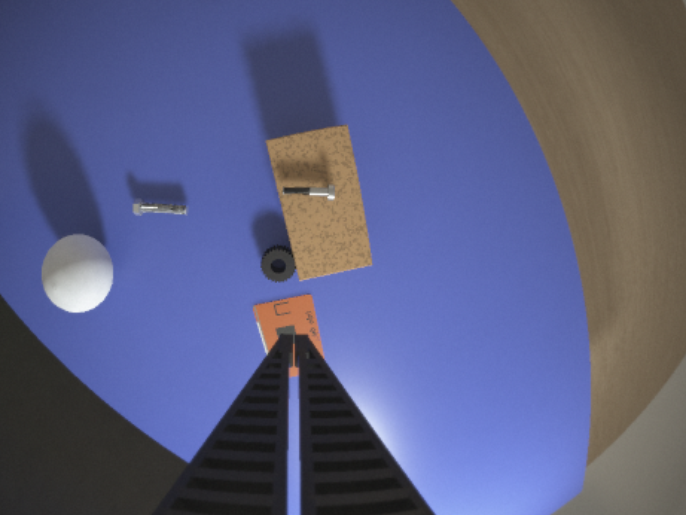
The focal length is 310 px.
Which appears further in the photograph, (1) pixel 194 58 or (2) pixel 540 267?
(2) pixel 540 267

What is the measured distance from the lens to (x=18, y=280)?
0.206m

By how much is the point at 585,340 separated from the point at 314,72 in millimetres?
492

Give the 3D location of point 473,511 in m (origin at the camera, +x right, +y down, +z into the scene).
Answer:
(0.321, 0.544, 0.493)

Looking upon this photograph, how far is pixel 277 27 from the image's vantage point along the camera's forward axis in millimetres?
200

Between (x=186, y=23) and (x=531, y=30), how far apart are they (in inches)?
60.05

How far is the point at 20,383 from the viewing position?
0.290m

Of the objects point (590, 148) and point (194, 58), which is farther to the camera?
point (590, 148)

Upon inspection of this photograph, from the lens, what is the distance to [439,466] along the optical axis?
0.393 meters

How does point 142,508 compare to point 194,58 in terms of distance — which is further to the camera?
point 142,508

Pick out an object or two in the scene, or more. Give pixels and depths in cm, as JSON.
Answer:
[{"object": "card", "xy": [287, 320], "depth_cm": 27.4}, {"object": "gear", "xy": [277, 271], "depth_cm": 24.9}, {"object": "bolt", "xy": [313, 191], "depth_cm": 19.9}, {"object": "ball", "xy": [78, 273], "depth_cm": 17.1}]

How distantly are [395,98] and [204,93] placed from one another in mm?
151

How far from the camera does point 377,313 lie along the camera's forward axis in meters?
0.288

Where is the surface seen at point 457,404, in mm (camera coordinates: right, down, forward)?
(151, 179, 349)

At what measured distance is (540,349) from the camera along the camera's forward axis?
349 millimetres

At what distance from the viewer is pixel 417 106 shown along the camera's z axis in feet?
0.782

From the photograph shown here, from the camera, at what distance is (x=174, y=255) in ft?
0.783

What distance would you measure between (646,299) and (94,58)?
3057mm
